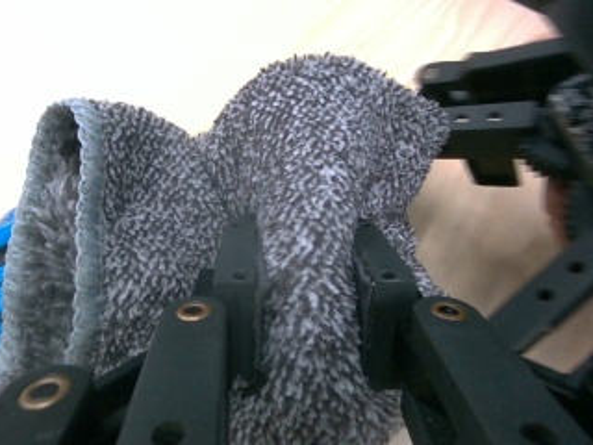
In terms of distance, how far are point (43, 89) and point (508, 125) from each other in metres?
0.201

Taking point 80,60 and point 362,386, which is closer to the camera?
point 362,386

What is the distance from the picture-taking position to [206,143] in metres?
0.105

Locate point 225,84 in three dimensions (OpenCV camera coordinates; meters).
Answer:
(-0.038, -0.074, 0.212)

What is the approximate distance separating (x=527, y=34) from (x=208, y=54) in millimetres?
228

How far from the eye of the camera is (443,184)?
8.10 inches

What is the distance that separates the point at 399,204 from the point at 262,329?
0.164ft

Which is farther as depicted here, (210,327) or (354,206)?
(354,206)

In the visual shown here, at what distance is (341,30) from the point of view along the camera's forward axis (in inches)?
10.11

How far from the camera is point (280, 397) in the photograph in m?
0.066

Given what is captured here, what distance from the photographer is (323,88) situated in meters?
0.092

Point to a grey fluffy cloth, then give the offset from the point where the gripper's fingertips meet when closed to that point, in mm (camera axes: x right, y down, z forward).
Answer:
(312,139), offset (4, -25, -29)

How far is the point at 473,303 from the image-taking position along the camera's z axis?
0.174 m

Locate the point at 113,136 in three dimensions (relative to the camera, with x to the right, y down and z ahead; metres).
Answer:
(-0.045, -0.021, 0.094)

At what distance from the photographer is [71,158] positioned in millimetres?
98

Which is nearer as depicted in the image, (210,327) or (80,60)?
(210,327)

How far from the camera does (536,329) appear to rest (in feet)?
0.350

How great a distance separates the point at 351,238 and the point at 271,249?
16 millimetres
